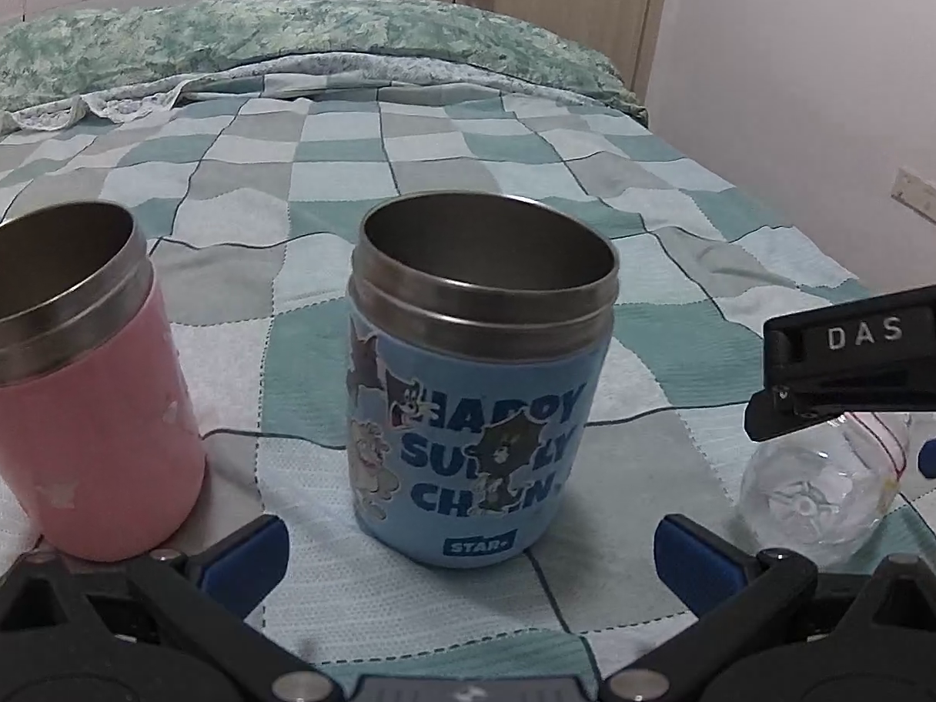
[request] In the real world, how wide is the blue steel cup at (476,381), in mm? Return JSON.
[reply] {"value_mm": 70}
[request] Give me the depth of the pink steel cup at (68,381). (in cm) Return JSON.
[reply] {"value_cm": 12.6}
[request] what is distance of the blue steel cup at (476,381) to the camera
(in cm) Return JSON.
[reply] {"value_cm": 14.2}
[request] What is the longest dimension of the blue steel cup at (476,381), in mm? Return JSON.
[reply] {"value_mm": 127}
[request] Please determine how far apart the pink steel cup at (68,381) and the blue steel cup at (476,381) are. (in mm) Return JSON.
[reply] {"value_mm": 110}
